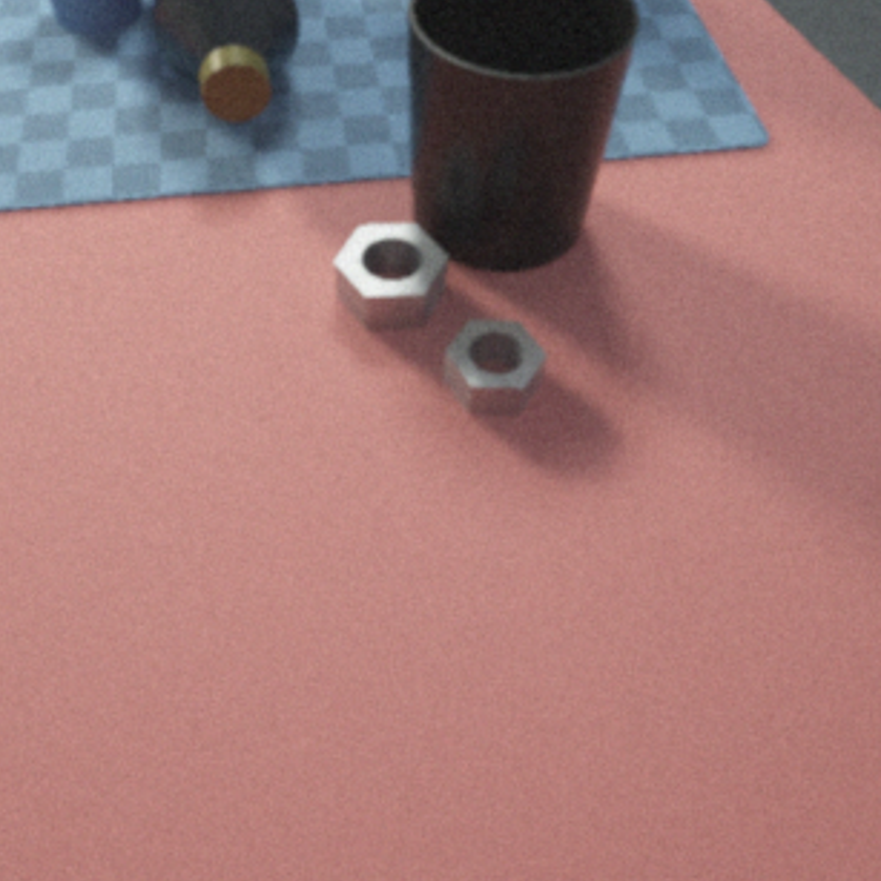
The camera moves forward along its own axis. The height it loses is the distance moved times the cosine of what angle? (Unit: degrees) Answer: 36
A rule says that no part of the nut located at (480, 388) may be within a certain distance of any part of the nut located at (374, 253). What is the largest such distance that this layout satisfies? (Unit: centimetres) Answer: 2
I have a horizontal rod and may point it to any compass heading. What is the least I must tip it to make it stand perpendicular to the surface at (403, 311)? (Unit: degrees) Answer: 0
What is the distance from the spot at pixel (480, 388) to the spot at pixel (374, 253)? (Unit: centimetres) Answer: 8
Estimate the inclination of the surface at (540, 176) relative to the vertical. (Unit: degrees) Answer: 3
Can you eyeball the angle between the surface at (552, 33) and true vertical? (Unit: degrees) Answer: 2
